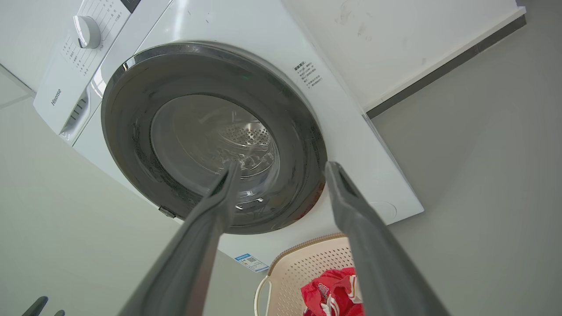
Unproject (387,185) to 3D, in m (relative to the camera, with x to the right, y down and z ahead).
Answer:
(0.260, 0.070, 0.518)

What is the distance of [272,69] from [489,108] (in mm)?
732

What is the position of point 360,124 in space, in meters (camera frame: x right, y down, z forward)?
(0.163, -0.063, 0.432)

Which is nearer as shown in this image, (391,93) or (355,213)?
(355,213)

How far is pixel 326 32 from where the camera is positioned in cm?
85.6

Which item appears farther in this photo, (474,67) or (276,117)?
(474,67)

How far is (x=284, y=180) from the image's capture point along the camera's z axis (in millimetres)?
495

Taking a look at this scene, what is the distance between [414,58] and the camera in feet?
2.88

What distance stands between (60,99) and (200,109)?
321 mm

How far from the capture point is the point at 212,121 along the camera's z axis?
499mm

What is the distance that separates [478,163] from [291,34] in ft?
2.01

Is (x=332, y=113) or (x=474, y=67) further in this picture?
(x=474, y=67)

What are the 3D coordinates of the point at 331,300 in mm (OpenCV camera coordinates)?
(115, 313, 465)

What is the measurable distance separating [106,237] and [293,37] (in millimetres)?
1297

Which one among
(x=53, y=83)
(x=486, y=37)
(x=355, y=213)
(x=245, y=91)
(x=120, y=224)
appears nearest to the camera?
(x=355, y=213)

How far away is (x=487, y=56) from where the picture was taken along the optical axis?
0.80 metres

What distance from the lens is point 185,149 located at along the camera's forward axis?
0.55m

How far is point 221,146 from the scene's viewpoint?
54.9 centimetres

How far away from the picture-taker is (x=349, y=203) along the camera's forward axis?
0.08m

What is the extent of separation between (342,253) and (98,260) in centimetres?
114.2

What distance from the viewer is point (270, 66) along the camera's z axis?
1.251ft

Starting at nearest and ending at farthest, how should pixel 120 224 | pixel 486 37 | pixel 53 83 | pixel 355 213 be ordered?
pixel 355 213, pixel 53 83, pixel 486 37, pixel 120 224

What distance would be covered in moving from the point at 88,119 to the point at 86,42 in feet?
0.61
